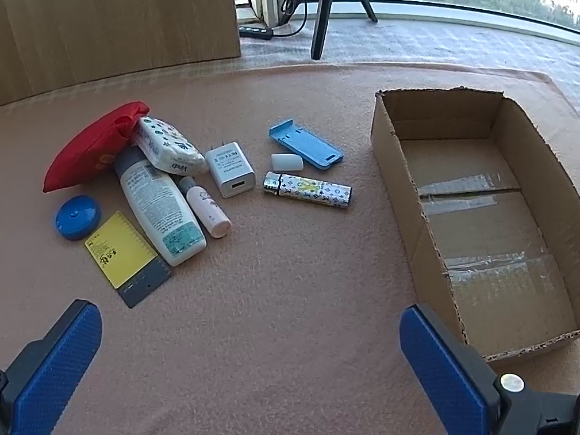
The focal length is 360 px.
Prompt: Suppose the robot picks up the yellow ruler card near (118, 247), then the white charger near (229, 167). Which way does its hand move between the picks, left or right?
Response: right

Prompt: Turning the camera which way, right or left, would succeed in moving the cardboard box near (504, 247) toward the centre of the frame?
Response: right

Prompt: If the robot exchanged the positions of the yellow ruler card near (118, 247) and the white charger, would the white charger appear on the right or left of the yellow ruler card near (118, 247)?
Response: left

Prompt: Compared with panning left, does panning the camera right carry less or more chance of the cardboard box near (504, 247) blocking the middle of the view?
Response: more

